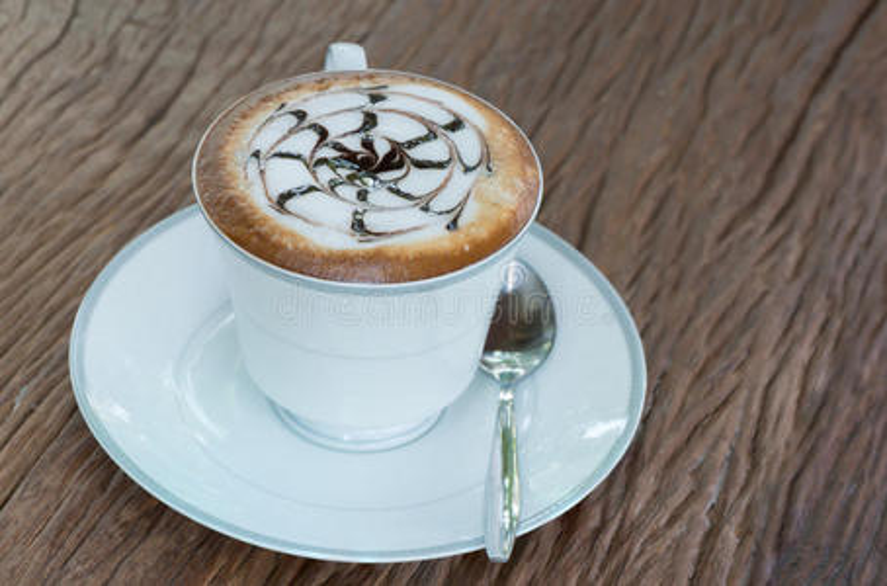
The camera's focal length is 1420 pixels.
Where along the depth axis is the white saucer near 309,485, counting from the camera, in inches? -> ~14 inches.
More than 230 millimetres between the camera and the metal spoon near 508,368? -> Yep.
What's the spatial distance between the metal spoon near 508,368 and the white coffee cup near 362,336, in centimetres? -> ~7 centimetres.
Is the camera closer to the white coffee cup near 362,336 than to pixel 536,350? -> Yep.
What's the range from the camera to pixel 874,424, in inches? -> ~15 inches.
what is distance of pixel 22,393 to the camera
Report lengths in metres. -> ~0.37 metres.
